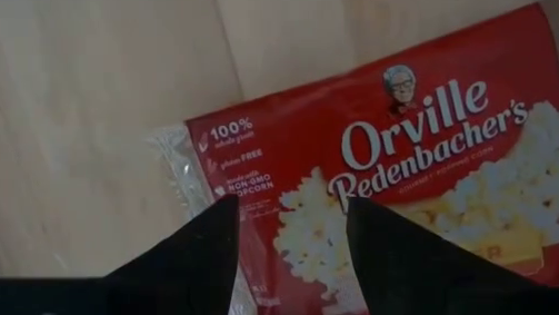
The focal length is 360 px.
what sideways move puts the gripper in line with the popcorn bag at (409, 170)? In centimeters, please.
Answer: right: 4.7
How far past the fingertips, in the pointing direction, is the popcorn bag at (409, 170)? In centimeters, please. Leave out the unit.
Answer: 3.4
